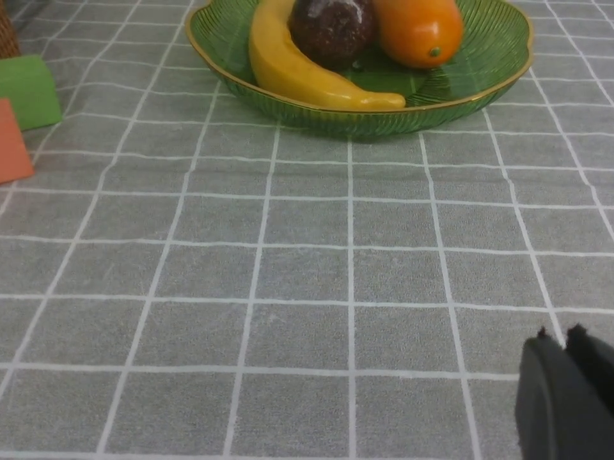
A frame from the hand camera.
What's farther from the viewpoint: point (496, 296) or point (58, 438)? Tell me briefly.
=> Probably point (496, 296).
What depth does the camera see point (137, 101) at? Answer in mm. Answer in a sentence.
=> I'd estimate 415 millimeters.
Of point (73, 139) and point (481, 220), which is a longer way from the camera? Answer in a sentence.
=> The more distant is point (73, 139).
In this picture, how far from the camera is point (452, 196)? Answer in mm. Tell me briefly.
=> Approximately 335 millimeters.
